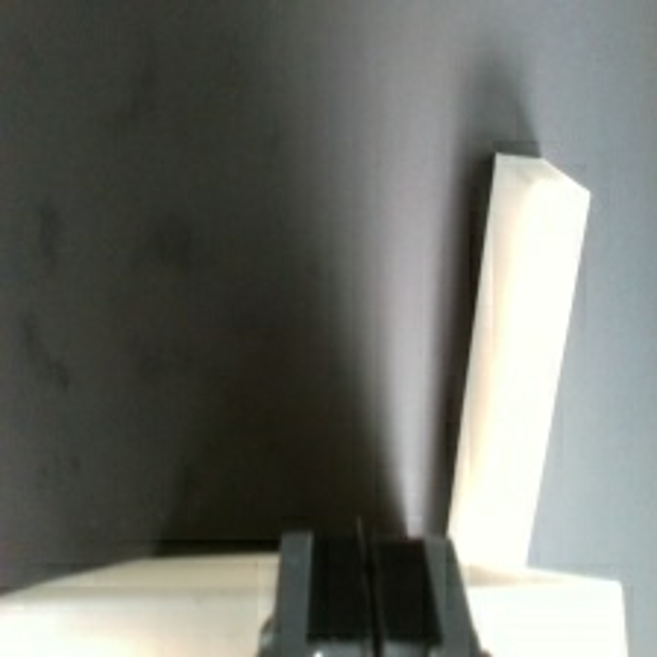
Camera distance of the long white slab at <523, 350>? [centimetres] 17.1
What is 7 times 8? 56
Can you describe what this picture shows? A dark gripper is at the bottom edge over a long white piece, with another white piece extending up the right side against a dark grey surface.
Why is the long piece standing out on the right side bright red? The long piece on the right side isn't red; it is white.
Estimate how far from the lens point <203, 230> is. [centimetres] 17.5
What's the camera depth reading for point <329, 262>? [centimetres] 18.5
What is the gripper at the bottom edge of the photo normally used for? Grasping and holding objects
